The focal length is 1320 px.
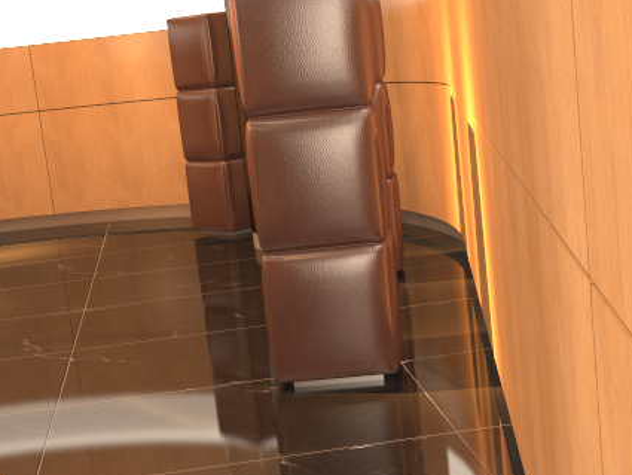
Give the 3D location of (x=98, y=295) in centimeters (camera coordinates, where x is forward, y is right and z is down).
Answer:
(734, -121, 32)

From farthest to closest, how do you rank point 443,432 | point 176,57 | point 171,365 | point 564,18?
1. point 176,57
2. point 171,365
3. point 443,432
4. point 564,18

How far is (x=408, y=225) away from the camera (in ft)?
28.5

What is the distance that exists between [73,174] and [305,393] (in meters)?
6.23

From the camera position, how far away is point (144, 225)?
33.5 ft

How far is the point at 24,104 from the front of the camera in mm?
10591

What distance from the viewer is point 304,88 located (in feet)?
15.3

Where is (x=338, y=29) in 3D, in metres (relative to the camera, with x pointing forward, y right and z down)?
(4.63, 0.08, -0.72)

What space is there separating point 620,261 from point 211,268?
21.5ft

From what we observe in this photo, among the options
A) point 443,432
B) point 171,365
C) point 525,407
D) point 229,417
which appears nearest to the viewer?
point 525,407

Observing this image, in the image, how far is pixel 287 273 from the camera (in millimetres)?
4778

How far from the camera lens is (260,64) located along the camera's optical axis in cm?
466

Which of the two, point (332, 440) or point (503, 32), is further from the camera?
point (332, 440)

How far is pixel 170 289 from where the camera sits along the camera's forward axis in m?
7.28

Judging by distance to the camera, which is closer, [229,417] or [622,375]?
[622,375]

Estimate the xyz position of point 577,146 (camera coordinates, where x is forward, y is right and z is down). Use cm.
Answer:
(164, 33, -11)

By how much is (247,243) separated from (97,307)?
6.13 feet

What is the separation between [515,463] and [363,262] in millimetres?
1190

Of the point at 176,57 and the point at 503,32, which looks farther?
the point at 176,57

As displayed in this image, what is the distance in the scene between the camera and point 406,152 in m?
8.51

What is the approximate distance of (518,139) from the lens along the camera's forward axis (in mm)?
2613

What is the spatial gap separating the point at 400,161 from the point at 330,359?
3.95 m

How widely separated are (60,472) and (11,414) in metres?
0.86
